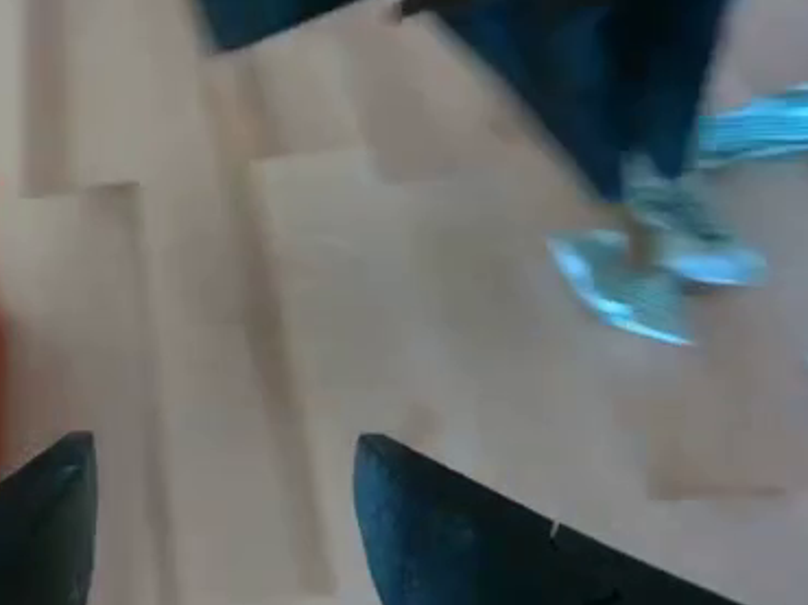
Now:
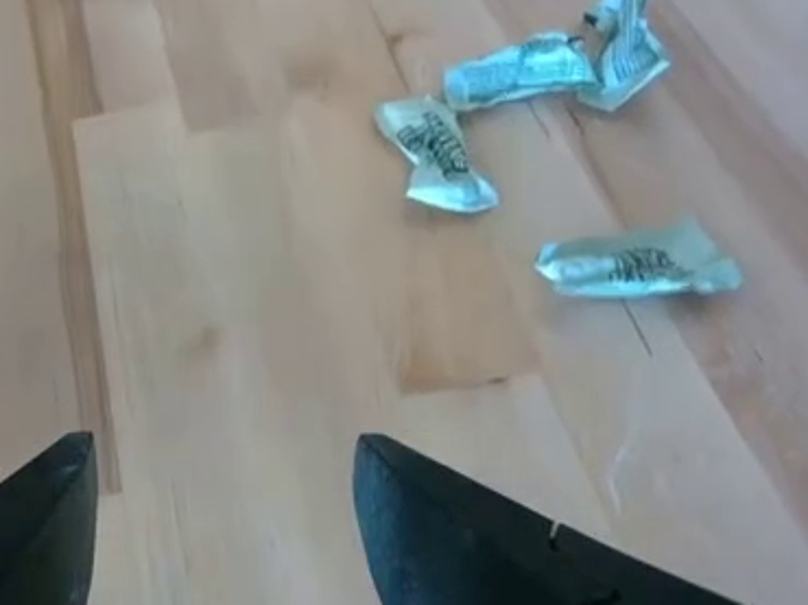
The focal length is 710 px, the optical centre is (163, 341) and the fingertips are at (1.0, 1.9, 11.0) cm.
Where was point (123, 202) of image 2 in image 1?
[312, 255]
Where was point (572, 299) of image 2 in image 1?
out of view
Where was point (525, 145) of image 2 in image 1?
[778, 208]
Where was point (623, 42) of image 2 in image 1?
out of view
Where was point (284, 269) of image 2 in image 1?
[505, 346]
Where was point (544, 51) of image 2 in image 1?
[801, 104]
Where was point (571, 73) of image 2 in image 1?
out of view
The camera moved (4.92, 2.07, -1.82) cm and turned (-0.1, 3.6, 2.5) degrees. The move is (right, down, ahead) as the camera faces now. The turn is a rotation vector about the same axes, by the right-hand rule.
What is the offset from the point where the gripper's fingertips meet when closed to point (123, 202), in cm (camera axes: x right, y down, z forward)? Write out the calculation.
Match in image 1: (312, 255)
Lens distortion: small
Corrected for the turn = (312, 255) rotated by (0.1, -3.6, -2.5) degrees = (262, 249)
Parallax in x = 262 − 123 = 139 px
Pixels from centre = 262 − 163 = 99 px
Depth = (focal length × move right − pixels from centre × move ahead) ÷ parallax = (710 × 4.92 − 99 × (-1.82)) ÷ 139 = (3493.2 − (-180.18)) ÷ 139 = 3673.38 ÷ 139 = 26.4 cm
Right of the camera = (x − centre x) × depth ÷ focal length = (123 − 163) × 26.4 ÷ 710 = -1.5 cm
Down from the camera = (y − centre y) × depth ÷ focal length = (202 − 341) × 26.4 ÷ 710 = -5.2 cm
Offset = (right, down, depth) − fingertips = (-1.5, -5.2, 26.4) − (1.0, 1.9, 11.0) = (-2.5, -7.1, 15.4) cm
Between the fingers? no
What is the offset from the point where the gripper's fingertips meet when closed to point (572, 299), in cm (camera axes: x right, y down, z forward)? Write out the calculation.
Match in image 1: out of view, so can't triangulate
Depth ≈ 22.3 cm
Right of the camera ≈ 13.0 cm
Down from the camera ≈ -1.3 cm
Offset = (right, down, depth) − fingertips = (13.0, -1.3, 22.3) − (1.0, 1.9, 11.0) = (12.0, -3.2, 11.3) cm
Between the fingers? no
